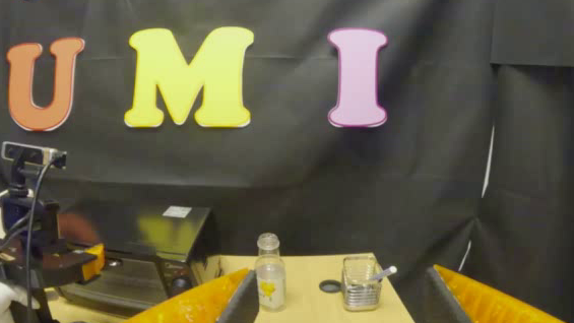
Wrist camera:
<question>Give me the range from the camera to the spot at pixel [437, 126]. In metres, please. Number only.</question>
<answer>0.864</answer>
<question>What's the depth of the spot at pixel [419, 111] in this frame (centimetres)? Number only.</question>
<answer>85.8</answer>
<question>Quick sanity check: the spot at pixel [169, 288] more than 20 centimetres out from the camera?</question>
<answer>yes</answer>
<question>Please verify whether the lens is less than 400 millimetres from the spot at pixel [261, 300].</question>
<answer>no</answer>
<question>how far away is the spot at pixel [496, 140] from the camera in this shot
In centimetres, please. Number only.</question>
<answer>84.9</answer>
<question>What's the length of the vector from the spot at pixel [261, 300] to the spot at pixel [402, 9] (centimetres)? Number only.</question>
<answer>90.2</answer>
